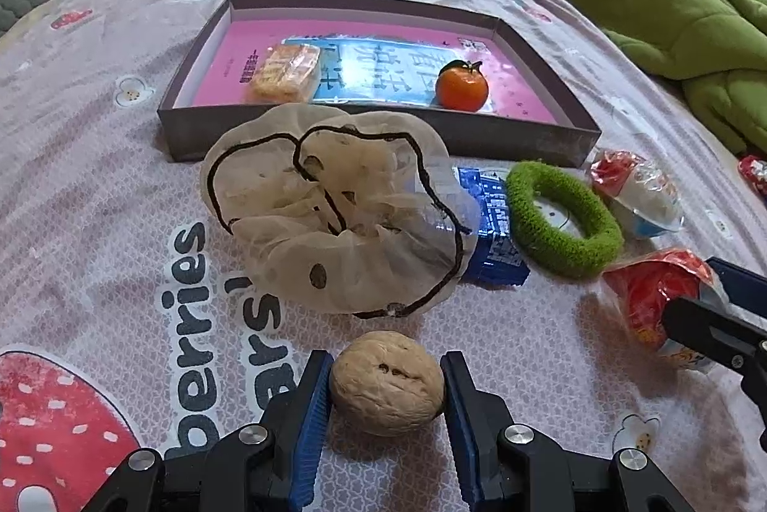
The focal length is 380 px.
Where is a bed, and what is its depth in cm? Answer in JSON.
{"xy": [86, 223], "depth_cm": 15.0}
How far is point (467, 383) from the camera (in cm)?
10.0
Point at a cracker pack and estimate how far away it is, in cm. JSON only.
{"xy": [283, 72], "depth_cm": 21.6}
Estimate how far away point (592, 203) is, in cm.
20.5
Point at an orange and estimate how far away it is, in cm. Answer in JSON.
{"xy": [461, 88], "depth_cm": 24.9}
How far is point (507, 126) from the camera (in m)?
0.227
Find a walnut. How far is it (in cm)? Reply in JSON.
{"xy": [386, 384], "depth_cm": 9.9}
